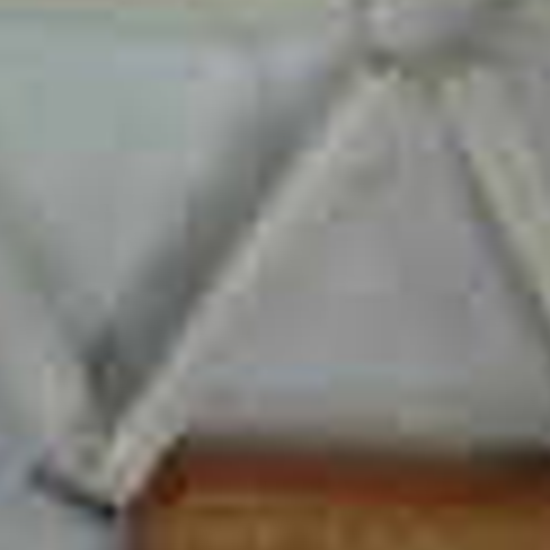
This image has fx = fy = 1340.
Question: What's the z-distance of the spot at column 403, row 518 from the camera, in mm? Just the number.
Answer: 207

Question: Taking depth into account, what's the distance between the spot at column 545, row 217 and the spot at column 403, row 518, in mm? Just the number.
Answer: 56

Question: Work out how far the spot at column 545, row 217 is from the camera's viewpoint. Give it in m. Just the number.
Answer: 0.181

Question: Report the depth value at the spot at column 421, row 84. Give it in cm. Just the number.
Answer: 17.8

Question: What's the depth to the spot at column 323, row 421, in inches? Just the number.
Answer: 8.5

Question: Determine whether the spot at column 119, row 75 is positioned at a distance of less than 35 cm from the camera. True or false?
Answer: True.

